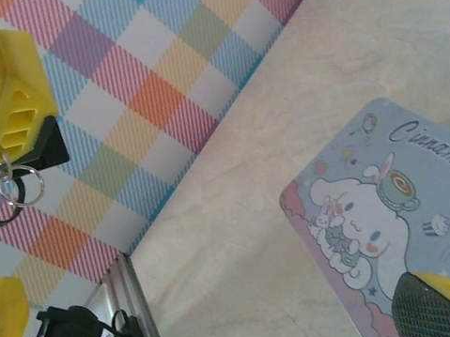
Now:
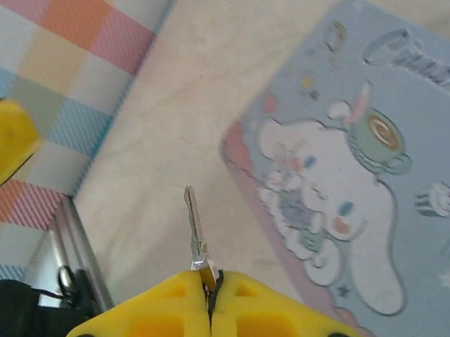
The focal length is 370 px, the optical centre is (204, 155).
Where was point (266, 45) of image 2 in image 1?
[315, 133]
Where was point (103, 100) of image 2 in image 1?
[167, 172]
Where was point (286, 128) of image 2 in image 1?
[332, 184]
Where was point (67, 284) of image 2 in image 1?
[118, 329]
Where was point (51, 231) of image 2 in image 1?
[104, 284]
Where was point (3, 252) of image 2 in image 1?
[58, 298]
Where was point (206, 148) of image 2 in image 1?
[260, 212]
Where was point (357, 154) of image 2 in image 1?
[383, 199]
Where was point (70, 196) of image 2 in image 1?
[126, 254]
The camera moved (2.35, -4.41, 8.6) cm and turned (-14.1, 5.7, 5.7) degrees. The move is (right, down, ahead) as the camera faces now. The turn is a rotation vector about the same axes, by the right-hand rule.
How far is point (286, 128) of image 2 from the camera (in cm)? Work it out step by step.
Match in image 1: (332, 184)
Lens distortion: small
Corrected for the turn = (332, 184) rotated by (14.1, -5.7, -5.7) degrees = (291, 82)
Disparity in y = 82 - 128 = -46 px
Pixels from centre = 82 - 155 = -73 px
Depth = (focal length * move down - pixels from centre * move ahead) / disparity = (370 * (-4.41) - (-73) * 8.6) / (-46) = (-1631.7 - (-627.8)) / (-46) = -1003.9 / (-46) = 21.8 cm
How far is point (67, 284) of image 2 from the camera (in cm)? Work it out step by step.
Match in image 1: (118, 329)
Lens distortion: small
Corrected for the turn = (118, 329) rotated by (14.1, -5.7, -5.7) degrees = (99, 239)
Disparity in y = 239 - 284 = -45 px
Pixels from centre = 239 - 155 = 84 px
Depth = (focal length * move down - pixels from centre * move ahead) / disparity = (370 * (-4.41) - 84 * 8.6) / (-45) = (-1631.7 - 722.4) / (-45) = -2354.1 / (-45) = 52.3 cm
